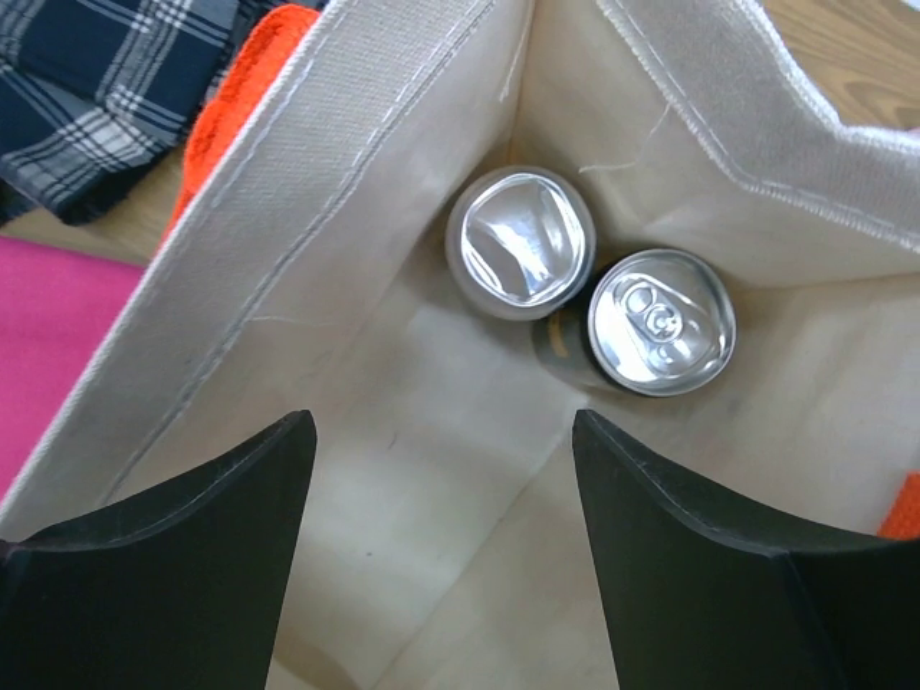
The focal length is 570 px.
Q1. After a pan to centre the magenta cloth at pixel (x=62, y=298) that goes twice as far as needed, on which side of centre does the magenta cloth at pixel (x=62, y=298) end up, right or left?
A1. right

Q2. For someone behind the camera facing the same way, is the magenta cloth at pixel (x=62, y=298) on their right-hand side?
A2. no

